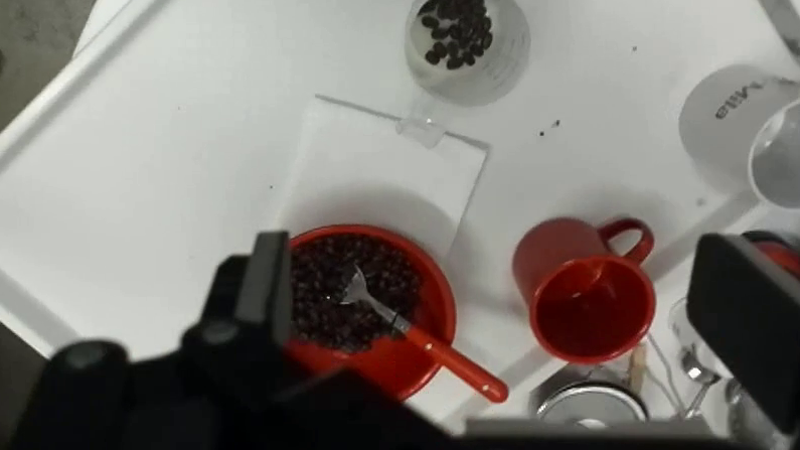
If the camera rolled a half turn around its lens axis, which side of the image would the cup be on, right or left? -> left
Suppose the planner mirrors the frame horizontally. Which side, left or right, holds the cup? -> left
